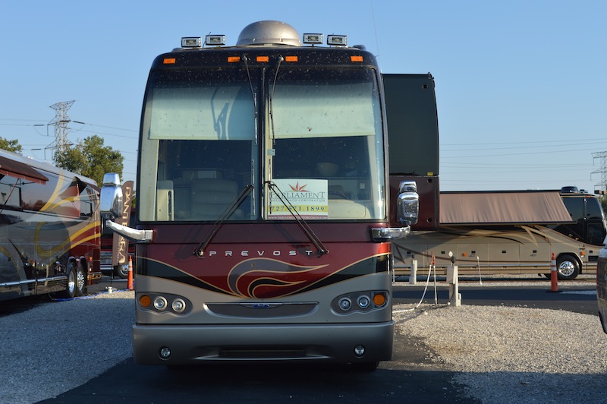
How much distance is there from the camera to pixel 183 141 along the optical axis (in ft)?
25.1

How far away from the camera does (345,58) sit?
786 centimetres

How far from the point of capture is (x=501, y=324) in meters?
13.6

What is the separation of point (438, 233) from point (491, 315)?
1419 centimetres

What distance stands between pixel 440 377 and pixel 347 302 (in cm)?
195

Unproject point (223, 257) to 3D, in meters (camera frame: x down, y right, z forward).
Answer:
(0.53, -0.76, 7.30)

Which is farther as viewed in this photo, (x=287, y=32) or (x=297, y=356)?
(x=287, y=32)

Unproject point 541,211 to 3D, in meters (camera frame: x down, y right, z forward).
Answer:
(0.35, 8.89, 28.88)

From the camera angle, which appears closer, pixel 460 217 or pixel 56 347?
pixel 56 347

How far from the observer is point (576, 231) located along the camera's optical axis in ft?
95.8

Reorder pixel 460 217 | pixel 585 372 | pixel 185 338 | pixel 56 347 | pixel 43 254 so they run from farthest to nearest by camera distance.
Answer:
pixel 460 217 → pixel 43 254 → pixel 56 347 → pixel 585 372 → pixel 185 338

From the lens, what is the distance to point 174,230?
737 cm

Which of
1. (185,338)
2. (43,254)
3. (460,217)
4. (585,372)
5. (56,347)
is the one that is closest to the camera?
(185,338)

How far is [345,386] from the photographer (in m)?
7.91

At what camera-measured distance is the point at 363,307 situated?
7.27 m

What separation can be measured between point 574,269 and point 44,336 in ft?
71.7

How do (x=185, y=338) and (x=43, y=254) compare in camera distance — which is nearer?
(x=185, y=338)

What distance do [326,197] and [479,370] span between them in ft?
9.99

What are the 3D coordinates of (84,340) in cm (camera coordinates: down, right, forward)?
(213, -337, 1188)

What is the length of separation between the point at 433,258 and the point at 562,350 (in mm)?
15666

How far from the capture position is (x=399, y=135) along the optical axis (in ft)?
36.5

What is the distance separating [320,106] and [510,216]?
875 inches

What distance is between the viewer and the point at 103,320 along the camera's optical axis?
14.9 metres
